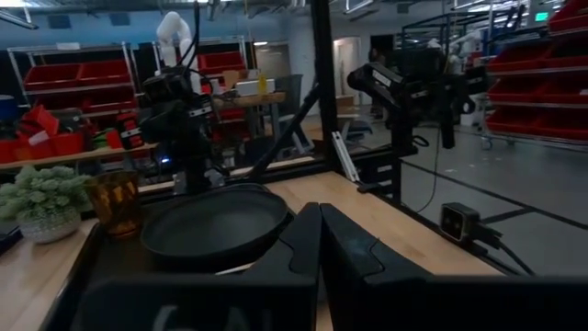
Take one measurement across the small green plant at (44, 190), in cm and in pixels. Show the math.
Actual span ~ 9.4 cm
Edges: (44, 217), (45, 169)
Span in the image = sqrt((45 - 44)**2 + (217 - 169)**2) = 48 px
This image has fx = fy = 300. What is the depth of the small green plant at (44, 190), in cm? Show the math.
Depth = focal length * actual span / span in the image = 300 * 9.4 / 48 = 58.8 cm
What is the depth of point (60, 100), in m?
3.53
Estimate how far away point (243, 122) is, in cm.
285.2
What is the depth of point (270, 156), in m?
0.79
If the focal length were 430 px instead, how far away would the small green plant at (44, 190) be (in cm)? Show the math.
Depth = focal length * actual span / span in the image = 430 * 9.4 / 48 = 84.2 cm
